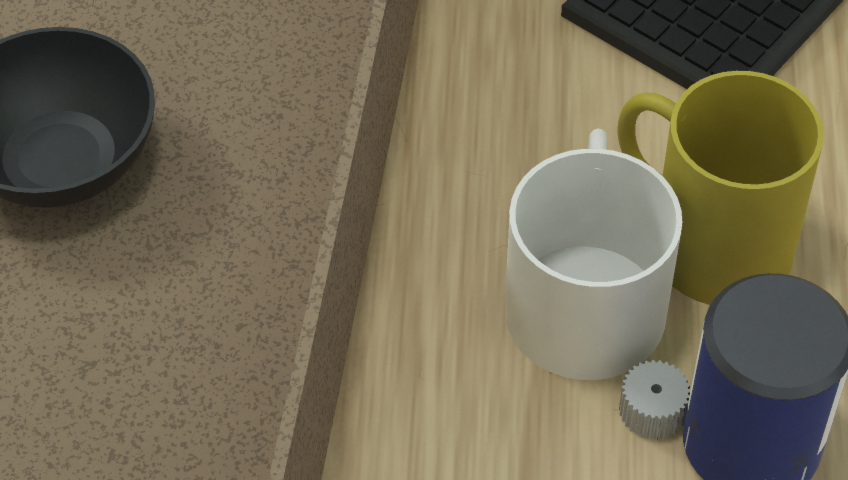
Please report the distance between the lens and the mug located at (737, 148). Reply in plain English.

Somewhere near 112.1 cm.

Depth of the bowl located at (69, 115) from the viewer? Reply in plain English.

Around 118.7 cm.

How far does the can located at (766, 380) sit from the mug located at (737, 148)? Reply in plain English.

20.4 cm

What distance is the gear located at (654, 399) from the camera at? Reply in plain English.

105.1 cm, roughly.

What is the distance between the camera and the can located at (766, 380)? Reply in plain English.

It's roughly 95.5 cm from the lens.

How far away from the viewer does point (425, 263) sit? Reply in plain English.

113.2 cm or so.

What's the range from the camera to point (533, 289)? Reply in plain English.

Roughly 103.9 cm.

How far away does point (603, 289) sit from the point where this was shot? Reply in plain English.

Around 101.5 cm.

